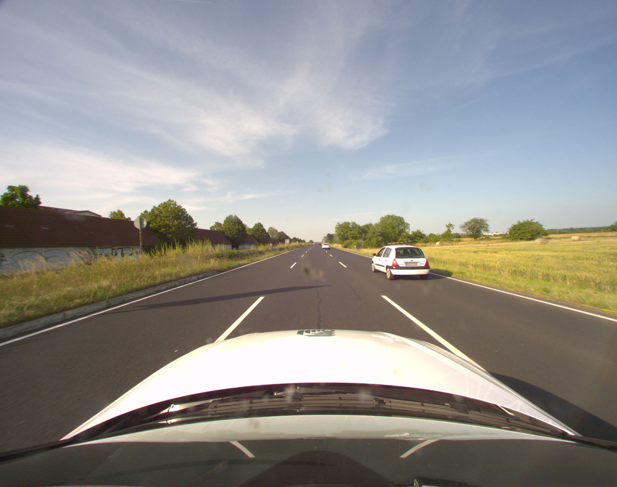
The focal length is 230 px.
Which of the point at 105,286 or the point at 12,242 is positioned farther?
the point at 12,242

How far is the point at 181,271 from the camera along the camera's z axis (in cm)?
1033

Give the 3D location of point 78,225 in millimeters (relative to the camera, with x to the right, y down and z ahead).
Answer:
(-28838, -2038, 28430)

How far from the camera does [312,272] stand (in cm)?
1227

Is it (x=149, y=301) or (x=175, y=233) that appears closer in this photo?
(x=149, y=301)

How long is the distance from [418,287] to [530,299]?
2.74 meters

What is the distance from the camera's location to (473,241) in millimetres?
73458

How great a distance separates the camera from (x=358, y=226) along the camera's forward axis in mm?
78337

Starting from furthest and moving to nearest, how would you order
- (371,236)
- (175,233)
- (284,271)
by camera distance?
1. (371,236)
2. (175,233)
3. (284,271)

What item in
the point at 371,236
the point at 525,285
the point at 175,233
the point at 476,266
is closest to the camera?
the point at 525,285

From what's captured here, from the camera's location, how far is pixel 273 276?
10.9 meters

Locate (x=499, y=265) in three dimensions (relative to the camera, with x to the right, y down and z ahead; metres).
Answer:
(10.51, 1.32, 13.02)

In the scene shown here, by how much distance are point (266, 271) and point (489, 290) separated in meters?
9.92

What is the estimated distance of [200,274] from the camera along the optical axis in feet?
36.0

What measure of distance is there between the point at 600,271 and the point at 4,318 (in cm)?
1914

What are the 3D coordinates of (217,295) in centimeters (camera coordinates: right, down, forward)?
(-291, 161, 704)

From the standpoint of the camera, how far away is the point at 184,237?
137 feet

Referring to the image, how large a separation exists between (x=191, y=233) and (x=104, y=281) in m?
42.5

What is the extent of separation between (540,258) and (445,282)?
13218 millimetres

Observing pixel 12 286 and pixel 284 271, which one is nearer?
pixel 12 286

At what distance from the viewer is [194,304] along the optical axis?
19.5 feet

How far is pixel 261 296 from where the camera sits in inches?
266

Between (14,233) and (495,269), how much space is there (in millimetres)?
39215
